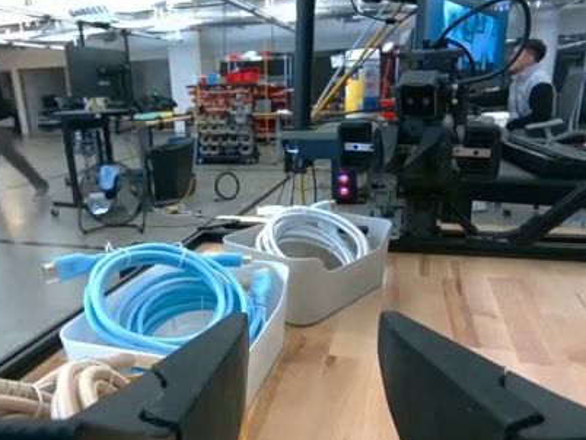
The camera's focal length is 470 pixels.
Operator: gripper to the white bin at (325, 287): go left or go right?
(A) right
(B) left
Robot: (A) right
Operator: What's the distance to the white bin at (325, 287) from the camera position?
(A) 0.239 metres
(B) 0.415 metres
(C) 0.720 metres
(D) 0.138 metres
Robot: (B) 0.415 metres
